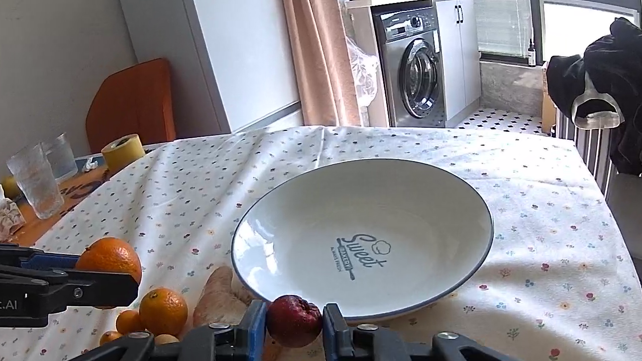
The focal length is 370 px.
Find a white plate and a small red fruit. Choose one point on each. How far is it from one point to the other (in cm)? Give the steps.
White plate: at (378, 239), depth ~ 31.6 cm
Small red fruit: at (292, 319), depth ~ 12.4 cm
Difference across the image ~ 7.4 cm
Depth difference = 31.6 - 12.4 = 19.2 cm
Straight-line distance = sqrt(difference across the image**2 + depth difference**2) = sqrt(7.4**2 + 19.2**2) = 20.6 cm
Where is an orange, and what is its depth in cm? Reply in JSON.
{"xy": [162, 309], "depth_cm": 26.3}
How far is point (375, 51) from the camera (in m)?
1.530
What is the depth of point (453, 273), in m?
0.243
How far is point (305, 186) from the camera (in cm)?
36.6
